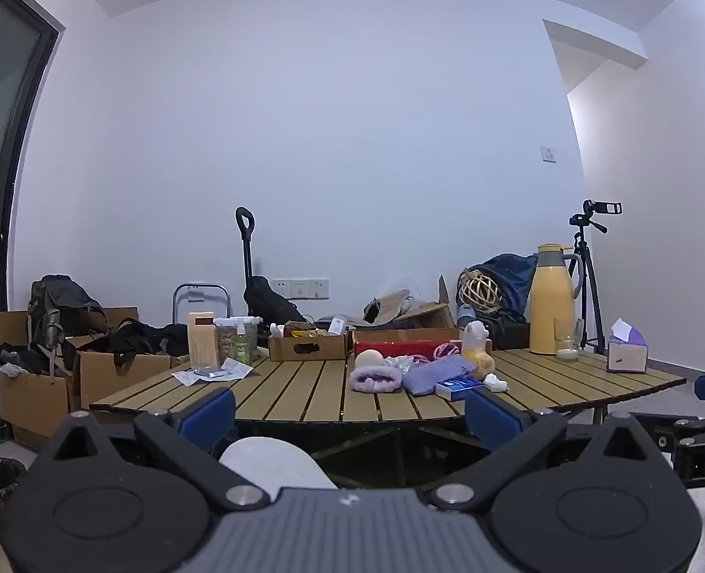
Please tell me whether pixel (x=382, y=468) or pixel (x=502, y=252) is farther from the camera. pixel (x=502, y=252)
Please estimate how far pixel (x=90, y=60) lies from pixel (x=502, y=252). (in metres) 2.89
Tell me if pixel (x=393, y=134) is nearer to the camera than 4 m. yes
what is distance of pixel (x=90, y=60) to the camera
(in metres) 1.60
